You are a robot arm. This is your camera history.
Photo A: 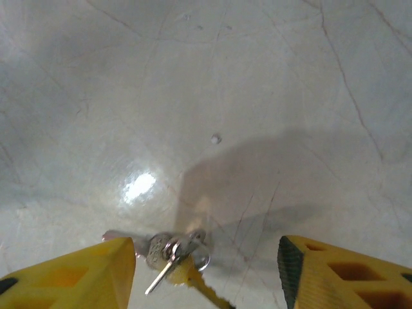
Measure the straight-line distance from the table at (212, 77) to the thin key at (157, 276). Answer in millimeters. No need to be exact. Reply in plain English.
Going straight from the table at (212, 77) to the thin key at (157, 276) covers 91 mm.
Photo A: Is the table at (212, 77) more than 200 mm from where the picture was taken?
no
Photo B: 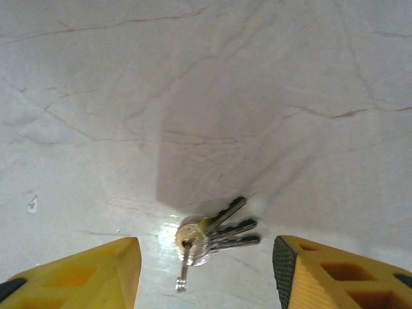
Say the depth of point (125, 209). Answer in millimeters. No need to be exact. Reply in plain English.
The estimated depth of point (125, 209) from the camera is 124 mm.
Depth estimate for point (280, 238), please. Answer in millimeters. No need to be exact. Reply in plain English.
By my estimate, point (280, 238) is 86 mm from the camera.
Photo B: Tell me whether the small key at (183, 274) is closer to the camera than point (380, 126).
no
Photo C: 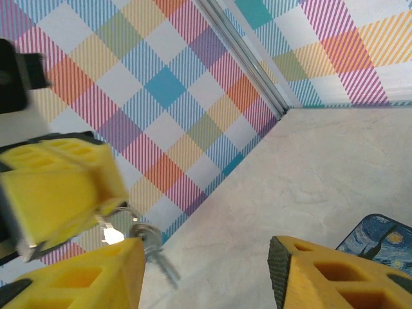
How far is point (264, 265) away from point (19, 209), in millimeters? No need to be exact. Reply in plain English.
The distance from point (264, 265) to point (19, 209) is 407 mm.
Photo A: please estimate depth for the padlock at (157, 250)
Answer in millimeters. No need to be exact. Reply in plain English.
In camera coordinates, the padlock at (157, 250) has a depth of 114 mm.
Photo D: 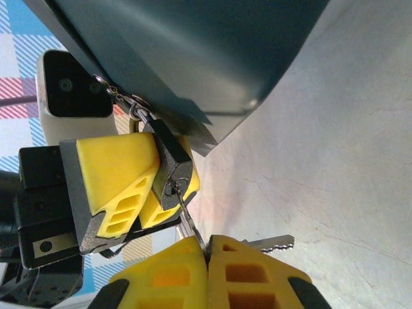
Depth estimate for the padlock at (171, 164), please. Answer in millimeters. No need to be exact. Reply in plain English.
The camera's distance to the padlock at (171, 164) comes out to 101 mm.
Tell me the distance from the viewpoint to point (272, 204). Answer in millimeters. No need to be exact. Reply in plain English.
The range from the camera to point (272, 204) is 250 mm.
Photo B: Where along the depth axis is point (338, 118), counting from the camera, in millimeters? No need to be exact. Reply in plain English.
The estimated depth of point (338, 118) from the camera is 100 mm.
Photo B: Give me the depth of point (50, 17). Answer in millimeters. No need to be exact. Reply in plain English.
The camera sees point (50, 17) at a depth of 114 mm.
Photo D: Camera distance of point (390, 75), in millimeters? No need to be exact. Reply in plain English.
Point (390, 75) sits 132 mm from the camera.
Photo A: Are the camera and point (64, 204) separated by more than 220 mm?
no
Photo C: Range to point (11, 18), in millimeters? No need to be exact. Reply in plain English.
The estimated depth of point (11, 18) from the camera is 569 mm.
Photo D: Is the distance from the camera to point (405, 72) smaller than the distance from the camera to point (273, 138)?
yes
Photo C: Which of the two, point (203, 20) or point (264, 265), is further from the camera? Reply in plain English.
Looking at point (203, 20) and point (264, 265), the one further back is point (203, 20).
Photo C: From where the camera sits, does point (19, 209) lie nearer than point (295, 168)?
yes
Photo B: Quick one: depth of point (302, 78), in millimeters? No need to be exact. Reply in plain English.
The range from the camera to point (302, 78) is 100 mm.
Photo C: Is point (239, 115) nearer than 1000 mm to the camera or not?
yes
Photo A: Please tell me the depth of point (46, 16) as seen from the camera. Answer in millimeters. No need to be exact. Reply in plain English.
The range from the camera to point (46, 16) is 116 mm.
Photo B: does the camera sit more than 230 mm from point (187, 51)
no
